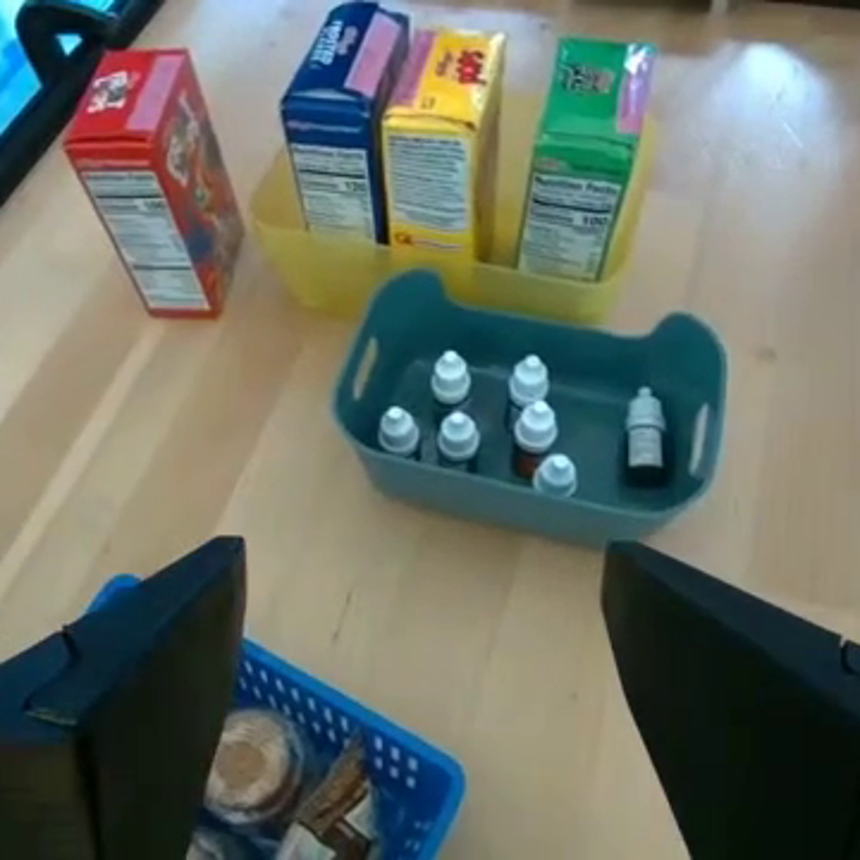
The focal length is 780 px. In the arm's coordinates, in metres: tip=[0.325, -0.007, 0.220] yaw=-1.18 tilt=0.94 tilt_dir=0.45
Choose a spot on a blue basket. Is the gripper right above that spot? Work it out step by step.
Blue basket: at (416, 775)
Going straight down, the gripper lands at: (422, 793)
Offset right in the image ~ -0.002 m
Offset up in the image ~ 0.006 m
Image right, in the arm's axes = (cos(yaw), sin(yaw)) = (cos(-1.18), sin(-1.18)) = (0.381, -0.925)
Image up, in the arm's axes = (-sin(yaw), cos(yaw)) = (0.925, 0.381)
Move = offset right * image right + offset up * image up = -0.002 * (0.381, -0.925) + 0.006 * (0.925, 0.381) = (0.005, 0.004) m
Goal = tip + move = (0.325, -0.007) + (0.005, 0.004) = (0.330, -0.003) m
Length of the move = sqrt(0.005**2 + 0.004**2) = 0.006 m
Lined up (within 0.02 m)? 0.006 < 0.02, so yes
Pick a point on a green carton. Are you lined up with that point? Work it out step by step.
Green carton: at (600, 80)
Going straight down, the gripper lands at: (422, 793)
Offset right in the image ~ 0.085 m
Offset up in the image ~ 0.254 m
Image right, in the arm's axes = (cos(yaw), sin(yaw)) = (cos(-1.18), sin(-1.18)) = (0.381, -0.925)
Image up, in the arm's axes = (-sin(yaw), cos(yaw)) = (0.925, 0.381)
Move = offset right * image right + offset up * image up = 0.085 * (0.381, -0.925) + 0.254 * (0.925, 0.381) = (0.267, 0.018) m
Goal = tip + move = (0.325, -0.007) + (0.267, 0.018) = (0.592, 0.011) m
Length of the move = sqrt(0.267**2 + 0.018**2) = 0.268 m
Lined up (within 0.02 m)? 0.268 >= 0.02, so no
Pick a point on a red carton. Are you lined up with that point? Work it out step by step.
Red carton: at (139, 144)
Going straight down, the gripper lands at: (422, 793)
Offset right in the image ~ -0.111 m
Offset up in the image ~ 0.250 m
Image right, in the arm's axes = (cos(yaw), sin(yaw)) = (cos(-1.18), sin(-1.18)) = (0.381, -0.925)
Image up, in the arm's axes = (-sin(yaw), cos(yaw)) = (0.925, 0.381)
Move = offset right * image right + offset up * image up = -0.111 * (0.381, -0.925) + 0.250 * (0.925, 0.381) = (0.189, 0.198) m
Goal = tip + move = (0.325, -0.007) + (0.189, 0.198) = (0.514, 0.191) m
Length of the move = sqrt(0.189**2 + 0.198**2) = 0.274 m
Lined up (within 0.02 m)? 0.274 >= 0.02, so no
